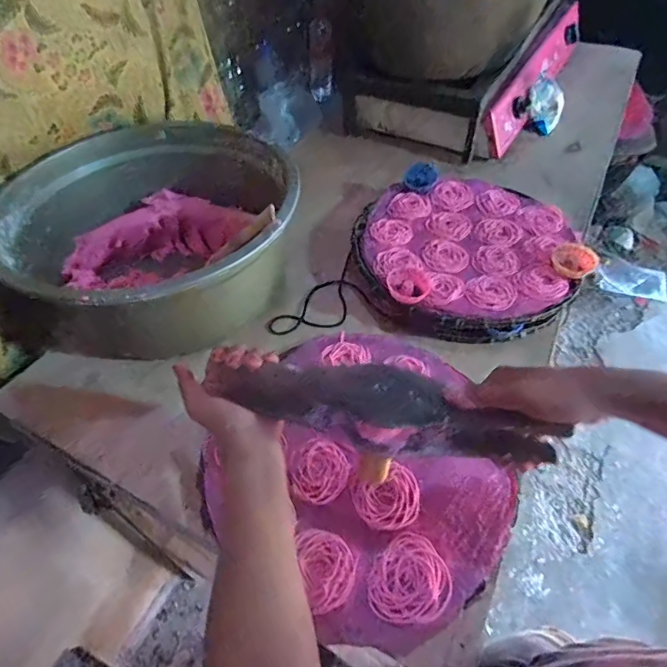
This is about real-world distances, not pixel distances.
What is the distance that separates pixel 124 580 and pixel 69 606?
0.14 metres

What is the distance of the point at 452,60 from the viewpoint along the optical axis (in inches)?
34.20

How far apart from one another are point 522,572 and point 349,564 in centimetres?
113.5

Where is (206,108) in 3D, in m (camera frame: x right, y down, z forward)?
(-0.252, -0.447, 0.898)

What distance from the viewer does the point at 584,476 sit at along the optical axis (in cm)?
149.7

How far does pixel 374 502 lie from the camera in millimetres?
490

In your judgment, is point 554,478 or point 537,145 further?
point 554,478

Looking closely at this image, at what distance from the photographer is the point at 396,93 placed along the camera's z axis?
98.7cm

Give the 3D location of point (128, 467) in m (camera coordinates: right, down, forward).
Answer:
(-0.246, 0.161, 0.543)

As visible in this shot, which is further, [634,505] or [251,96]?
[634,505]

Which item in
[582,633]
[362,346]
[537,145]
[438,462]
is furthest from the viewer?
[582,633]

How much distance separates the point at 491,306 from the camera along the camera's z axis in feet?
2.13

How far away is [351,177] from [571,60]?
2.564 ft

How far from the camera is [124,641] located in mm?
1178

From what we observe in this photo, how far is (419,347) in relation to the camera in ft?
2.12

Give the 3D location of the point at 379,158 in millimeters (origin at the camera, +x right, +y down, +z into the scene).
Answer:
(105, -395, 1025)

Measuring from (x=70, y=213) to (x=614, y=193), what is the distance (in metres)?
2.39

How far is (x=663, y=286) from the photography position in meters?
2.06

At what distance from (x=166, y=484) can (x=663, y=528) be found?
1555mm

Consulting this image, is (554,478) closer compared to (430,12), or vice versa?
(430,12)

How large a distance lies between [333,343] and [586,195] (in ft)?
2.11

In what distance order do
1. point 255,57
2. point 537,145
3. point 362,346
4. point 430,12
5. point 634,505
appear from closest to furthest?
point 362,346 < point 430,12 < point 537,145 < point 255,57 < point 634,505

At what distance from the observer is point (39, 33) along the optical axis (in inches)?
23.31
